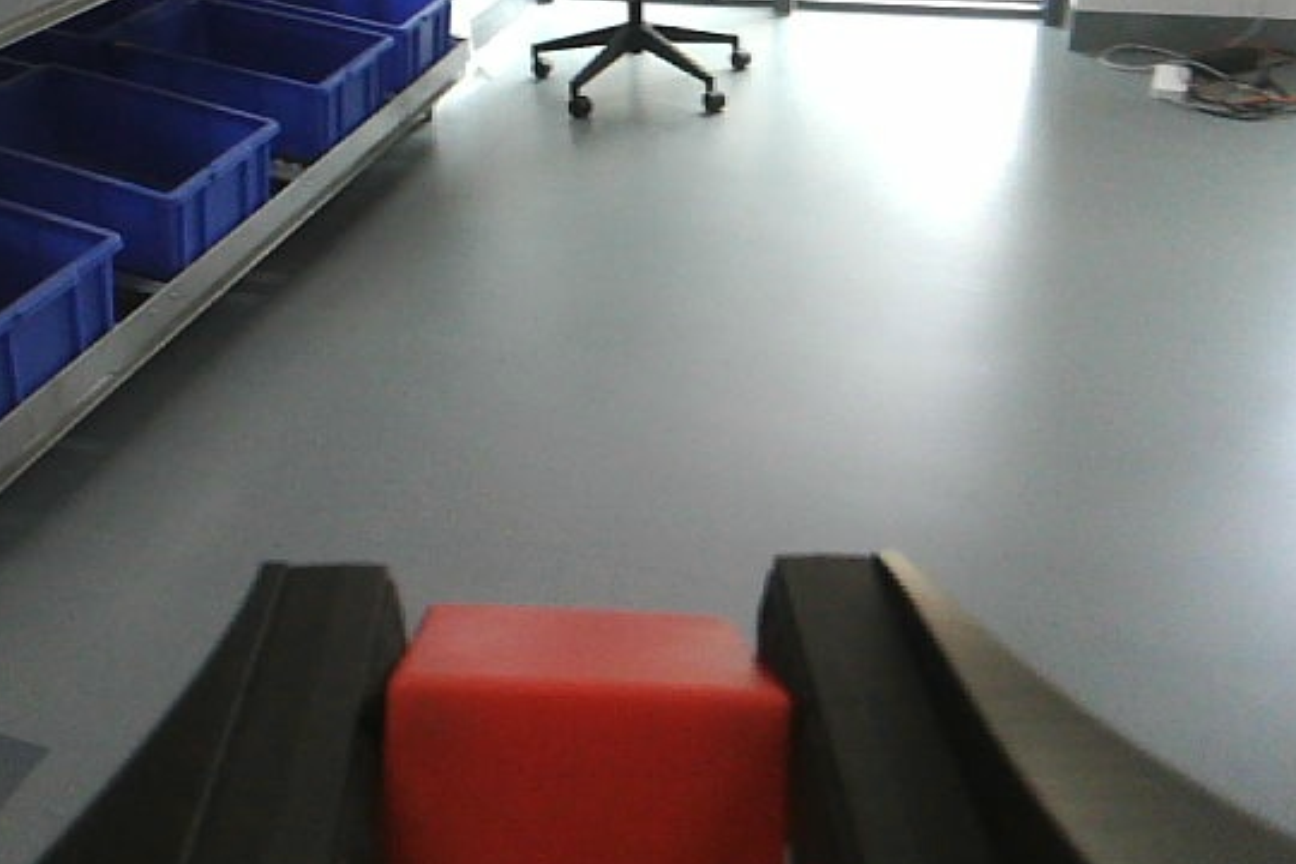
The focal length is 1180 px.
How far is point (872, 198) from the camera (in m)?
2.631
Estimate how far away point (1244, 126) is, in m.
2.904
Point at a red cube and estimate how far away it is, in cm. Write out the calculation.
Location: (589, 769)
Endpoints: (382, 768), (786, 768)
Size in pixels = 786 - 382 = 404 px
Actual size ≈ 3.2 cm
Depth = focal length * actual size / size in pixels = 1180 * 3.2 / 404 = 9.3 cm
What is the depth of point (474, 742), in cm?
9.4
